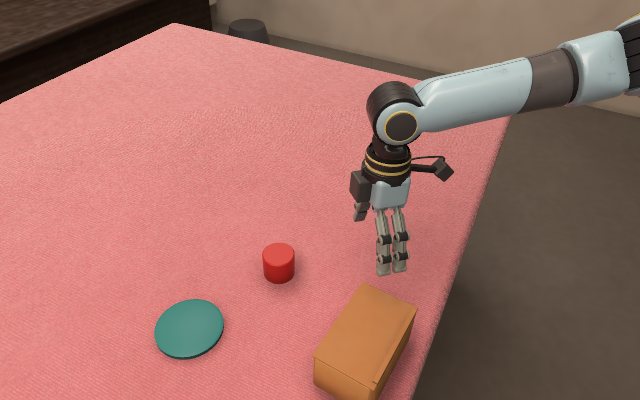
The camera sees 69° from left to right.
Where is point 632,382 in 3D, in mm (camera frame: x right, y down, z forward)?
(1048, 612, 1548)

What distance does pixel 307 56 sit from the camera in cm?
164.0

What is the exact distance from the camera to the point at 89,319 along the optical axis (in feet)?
2.607

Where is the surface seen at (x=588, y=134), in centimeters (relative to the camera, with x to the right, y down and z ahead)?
(158.8, -38.7, 273.2)

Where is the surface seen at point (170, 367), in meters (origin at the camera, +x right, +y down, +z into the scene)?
(-0.237, 0.265, 0.732)

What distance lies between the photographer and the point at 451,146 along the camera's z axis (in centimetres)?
123.0

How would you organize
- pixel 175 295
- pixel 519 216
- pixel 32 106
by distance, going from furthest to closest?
pixel 519 216 → pixel 32 106 → pixel 175 295

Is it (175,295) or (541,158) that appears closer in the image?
(175,295)

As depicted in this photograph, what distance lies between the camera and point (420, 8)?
311.7 centimetres

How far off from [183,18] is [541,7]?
6.916 ft

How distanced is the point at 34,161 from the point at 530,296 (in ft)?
5.691

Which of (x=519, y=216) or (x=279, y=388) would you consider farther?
(x=519, y=216)

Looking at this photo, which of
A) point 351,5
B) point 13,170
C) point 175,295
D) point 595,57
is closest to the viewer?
point 595,57

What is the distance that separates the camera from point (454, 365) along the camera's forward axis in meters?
1.578

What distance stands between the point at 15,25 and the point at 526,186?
94.29 inches

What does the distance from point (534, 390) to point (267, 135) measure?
1.196 meters

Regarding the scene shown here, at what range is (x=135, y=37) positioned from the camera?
7.377ft

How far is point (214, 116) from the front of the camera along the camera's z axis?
1.313 metres

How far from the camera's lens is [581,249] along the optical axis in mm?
2012

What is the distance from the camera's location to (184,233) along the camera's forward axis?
958 millimetres

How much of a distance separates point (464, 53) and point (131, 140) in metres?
2.590

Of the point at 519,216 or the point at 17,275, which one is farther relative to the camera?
the point at 519,216

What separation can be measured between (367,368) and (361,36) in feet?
10.305
